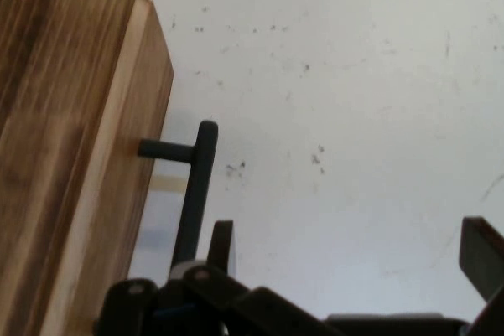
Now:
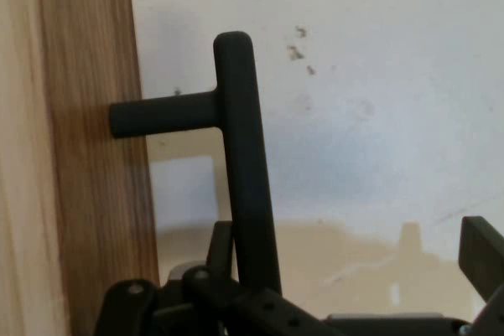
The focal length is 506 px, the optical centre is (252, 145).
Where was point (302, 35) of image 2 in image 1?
[321, 150]
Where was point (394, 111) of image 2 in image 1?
[365, 204]
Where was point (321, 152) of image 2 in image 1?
[317, 217]
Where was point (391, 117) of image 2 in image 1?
[362, 208]
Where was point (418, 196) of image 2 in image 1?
[369, 256]
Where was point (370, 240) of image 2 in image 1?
[335, 275]
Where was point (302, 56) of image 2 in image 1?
[319, 162]
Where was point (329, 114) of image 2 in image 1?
[327, 197]
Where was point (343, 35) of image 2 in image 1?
[344, 157]
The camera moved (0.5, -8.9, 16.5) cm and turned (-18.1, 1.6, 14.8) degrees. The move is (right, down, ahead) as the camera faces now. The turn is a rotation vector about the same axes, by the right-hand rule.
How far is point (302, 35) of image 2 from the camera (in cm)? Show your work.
Same point in image 1: (321, 150)
Lens distortion: small
With the camera's turn undone = (321, 150) rotated by (18.1, -1.6, -14.8) degrees = (288, -30)
Parallax in y = -30 - 35 = -65 px
Pixels from centre = -30 - 145 = -175 px
Depth = (focal length * move down - pixels from centre * move ahead) / parallax = (506 * (-8.9) - (-175) * 16.5) / (-65) = (-4503.4 - (-2887.5)) / (-65) = -1615.9 / (-65) = 24.9 cm
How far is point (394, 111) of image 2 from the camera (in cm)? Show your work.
Same point in image 1: (365, 204)
Lens distortion: small
With the camera's turn undone = (365, 204) rotated by (18.1, -1.6, -14.8) degrees = (343, 15)
Parallax in y = 15 - 111 = -96 px
Pixels from centre = 15 - 145 = -130 px
Depth = (focal length * move down - pixels from centre * move ahead) / parallax = (506 * (-8.9) - (-130) * 16.5) / (-96) = (-4503.4 - (-2145)) / (-96) = -2358.4 / (-96) = 24.6 cm
